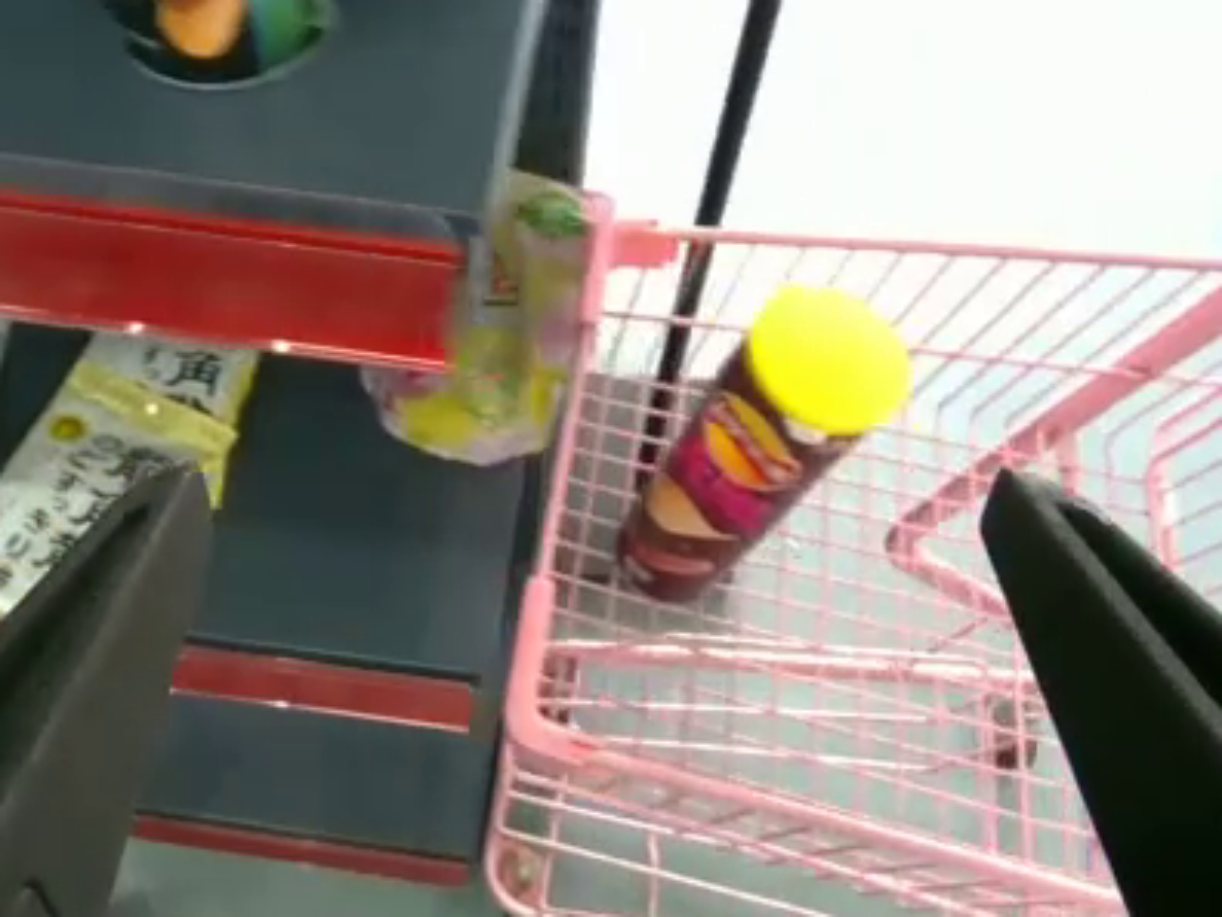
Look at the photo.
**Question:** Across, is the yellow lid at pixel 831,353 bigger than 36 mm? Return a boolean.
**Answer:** True

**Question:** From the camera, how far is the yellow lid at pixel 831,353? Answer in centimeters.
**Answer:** Approximately 40.0 cm.

